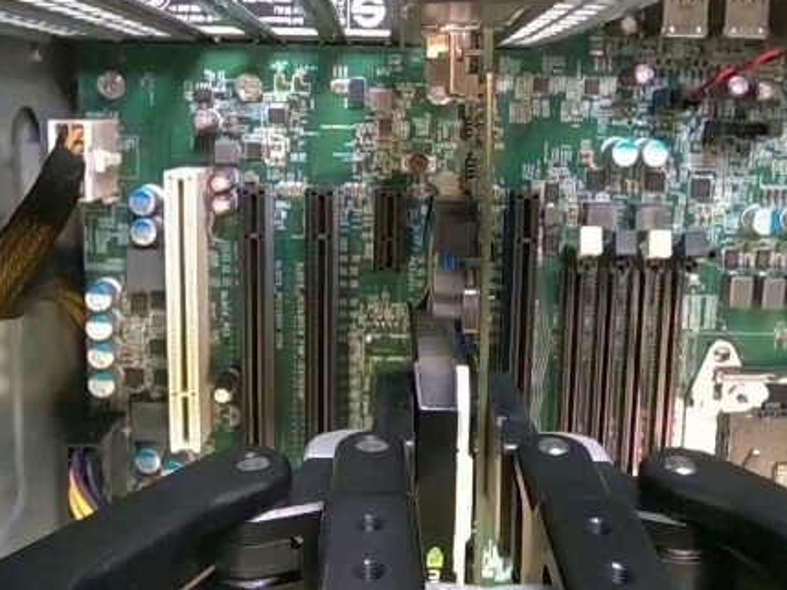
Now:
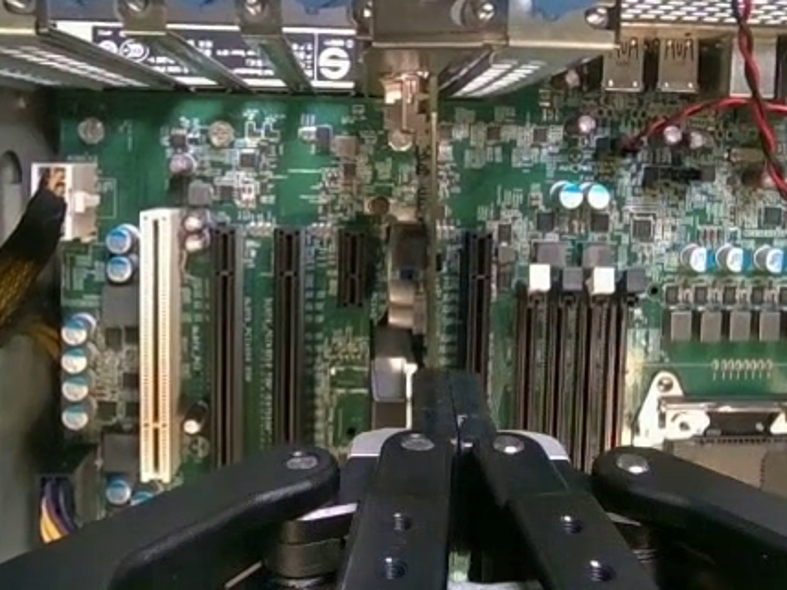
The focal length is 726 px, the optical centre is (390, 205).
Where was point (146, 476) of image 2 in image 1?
[175, 446]
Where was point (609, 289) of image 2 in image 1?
[665, 253]
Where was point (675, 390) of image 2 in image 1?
[733, 360]
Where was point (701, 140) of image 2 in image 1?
[769, 91]
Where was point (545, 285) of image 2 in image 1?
[596, 250]
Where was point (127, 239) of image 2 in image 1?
[151, 200]
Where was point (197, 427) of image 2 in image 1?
[228, 395]
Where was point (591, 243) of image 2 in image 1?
[645, 204]
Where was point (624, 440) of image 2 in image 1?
[676, 413]
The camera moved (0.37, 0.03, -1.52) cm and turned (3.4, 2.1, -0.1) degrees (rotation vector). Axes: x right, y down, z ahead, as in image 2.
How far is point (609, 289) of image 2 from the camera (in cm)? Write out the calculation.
In image 1: (665, 253)
Lens distortion: small
Corrected for the turn = (665, 253) rotated by (-3.4, -2.1, 0.1) degrees = (636, 296)
Disparity in x = 636 - 609 = 27 px
Pixels from centre = 636 - 390 = 246 px
Depth = (focal length · move right - pixels from centre · move ahead) / disparity = (726 · 0.37 - 246 · (-1.52)) / 27 = (268.62 - (-373.92)) / 27 = 642.54 / 27 = 23.8 cm
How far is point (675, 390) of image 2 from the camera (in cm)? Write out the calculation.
In image 1: (733, 360)
Lens distortion: small
Corrected for the turn = (733, 360) rotated by (-3.4, -2.1, 0.1) degrees = (705, 403)
Disparity in x = 705 - 675 = 30 px
Pixels from centre = 705 - 390 = 315 px
Depth = (focal length · move right - pixels from centre · move ahead) / disparity = (726 · 0.37 - 315 · (-1.52)) / 30 = (268.62 - (-478.8)) / 30 = 747.42 / 30 = 24.9 cm
